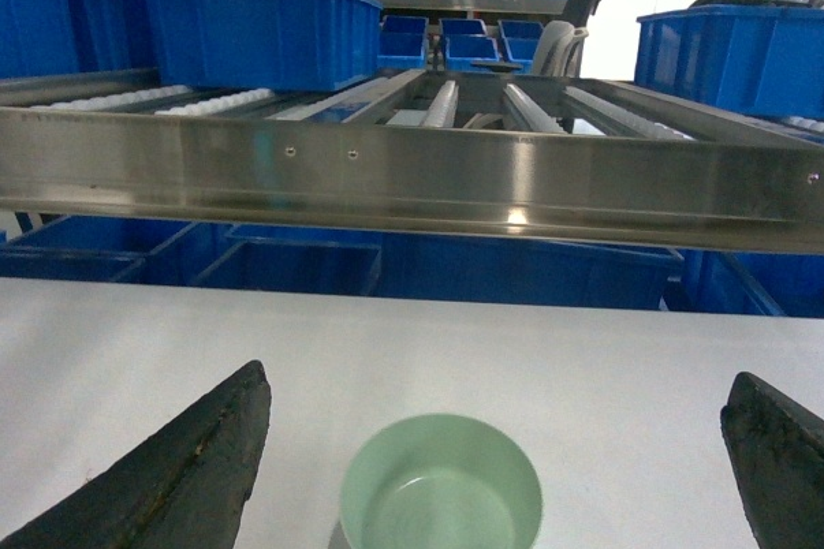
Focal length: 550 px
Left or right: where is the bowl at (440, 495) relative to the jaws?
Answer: left
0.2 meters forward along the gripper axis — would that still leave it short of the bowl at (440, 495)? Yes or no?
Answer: No
